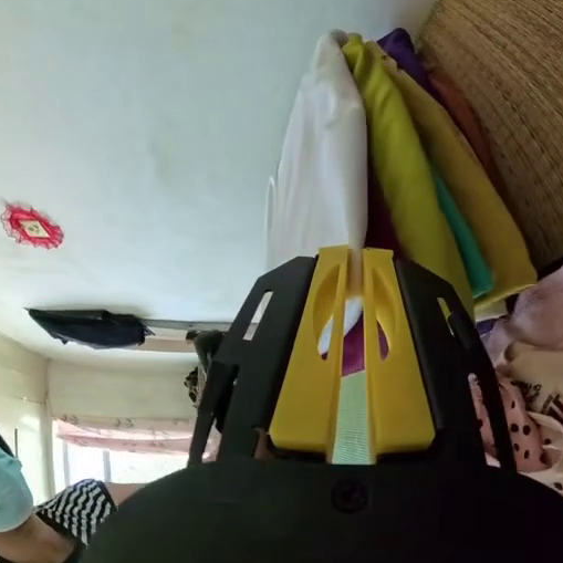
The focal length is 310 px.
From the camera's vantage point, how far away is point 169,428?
3.054m

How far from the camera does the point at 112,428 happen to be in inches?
117.12

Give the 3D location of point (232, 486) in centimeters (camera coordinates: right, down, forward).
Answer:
(-1.1, 3.7, 5.2)

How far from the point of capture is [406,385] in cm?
6.8

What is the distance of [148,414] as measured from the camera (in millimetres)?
3126

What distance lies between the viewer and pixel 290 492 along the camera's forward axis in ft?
0.160

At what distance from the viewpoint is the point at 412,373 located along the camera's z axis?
70mm

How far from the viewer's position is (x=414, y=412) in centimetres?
6.3

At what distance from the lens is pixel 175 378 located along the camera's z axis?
2.748 m

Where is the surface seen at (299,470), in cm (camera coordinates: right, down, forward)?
(0.2, 3.5, 5.2)

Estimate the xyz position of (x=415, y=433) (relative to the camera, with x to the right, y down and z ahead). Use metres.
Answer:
(0.027, 0.033, 0.059)

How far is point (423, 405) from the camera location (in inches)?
2.49
